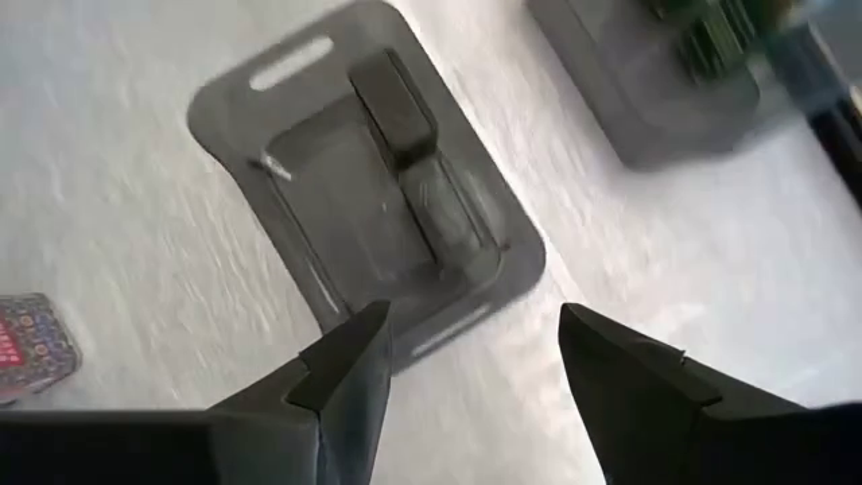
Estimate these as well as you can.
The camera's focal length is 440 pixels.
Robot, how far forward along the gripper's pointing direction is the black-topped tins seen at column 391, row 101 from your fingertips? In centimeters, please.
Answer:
Still 15.5 centimeters.
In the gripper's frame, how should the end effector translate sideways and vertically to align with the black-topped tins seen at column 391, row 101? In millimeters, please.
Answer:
The gripper should go 37 millimeters to the left and 46 millimeters up.
